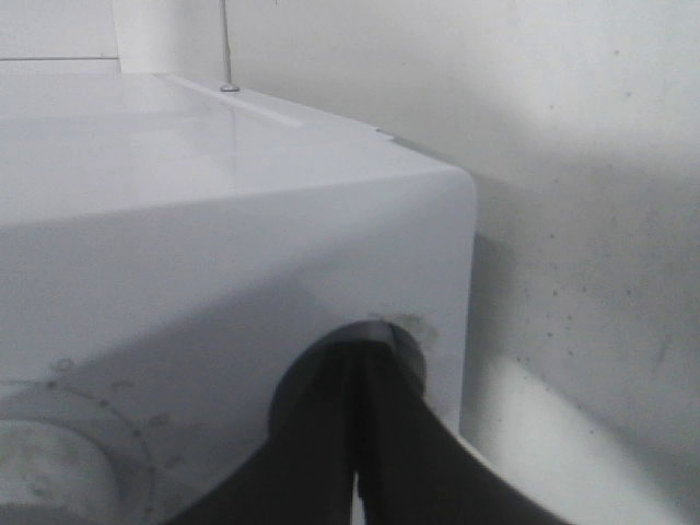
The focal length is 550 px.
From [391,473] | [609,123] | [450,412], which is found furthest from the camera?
[450,412]

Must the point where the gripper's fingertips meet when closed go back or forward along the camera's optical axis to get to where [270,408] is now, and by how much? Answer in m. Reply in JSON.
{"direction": "back", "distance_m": 0.019}

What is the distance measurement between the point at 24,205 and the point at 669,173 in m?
0.101

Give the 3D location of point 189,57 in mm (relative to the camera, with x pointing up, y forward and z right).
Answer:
(137, 409, -119)

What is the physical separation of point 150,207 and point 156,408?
0.034 metres

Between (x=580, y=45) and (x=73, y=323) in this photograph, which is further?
(x=580, y=45)

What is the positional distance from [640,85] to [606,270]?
0.112ft

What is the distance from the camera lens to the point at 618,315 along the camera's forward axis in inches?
4.10

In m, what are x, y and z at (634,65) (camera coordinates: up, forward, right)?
(0.030, 0.094, 0.049)

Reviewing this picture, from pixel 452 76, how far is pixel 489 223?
3.9cm

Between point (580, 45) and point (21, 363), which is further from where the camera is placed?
point (580, 45)

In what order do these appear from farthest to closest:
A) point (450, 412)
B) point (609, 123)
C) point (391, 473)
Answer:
point (450, 412)
point (609, 123)
point (391, 473)

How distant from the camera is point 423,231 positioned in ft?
0.347

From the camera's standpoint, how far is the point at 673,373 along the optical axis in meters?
0.096

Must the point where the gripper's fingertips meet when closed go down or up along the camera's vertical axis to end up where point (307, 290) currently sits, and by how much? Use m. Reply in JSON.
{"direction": "up", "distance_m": 0.023}

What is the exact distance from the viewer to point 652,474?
4.03 inches

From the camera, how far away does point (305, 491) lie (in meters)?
0.065

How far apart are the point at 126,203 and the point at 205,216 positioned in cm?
1.1

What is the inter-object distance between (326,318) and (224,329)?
0.019 m

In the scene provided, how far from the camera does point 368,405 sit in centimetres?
9.3

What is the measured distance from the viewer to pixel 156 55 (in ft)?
1.735

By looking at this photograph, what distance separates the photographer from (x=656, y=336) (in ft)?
0.320

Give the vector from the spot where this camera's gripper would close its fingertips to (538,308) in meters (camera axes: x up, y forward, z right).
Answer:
(0.016, 0.003, 0.042)

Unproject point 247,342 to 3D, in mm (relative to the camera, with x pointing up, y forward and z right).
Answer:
(-18, 95, -18)

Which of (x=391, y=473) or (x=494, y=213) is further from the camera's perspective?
(x=494, y=213)

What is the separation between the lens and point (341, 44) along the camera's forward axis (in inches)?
7.56

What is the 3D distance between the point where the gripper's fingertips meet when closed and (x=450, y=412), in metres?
0.025
